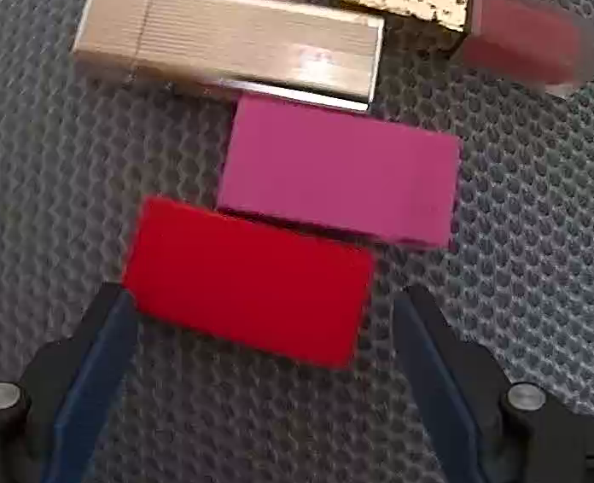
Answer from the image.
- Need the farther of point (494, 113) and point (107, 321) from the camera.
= point (494, 113)
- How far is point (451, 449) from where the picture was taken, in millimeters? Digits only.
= 94
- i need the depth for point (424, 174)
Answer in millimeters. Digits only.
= 136
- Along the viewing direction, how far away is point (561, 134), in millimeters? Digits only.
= 163
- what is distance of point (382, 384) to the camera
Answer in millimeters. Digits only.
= 151
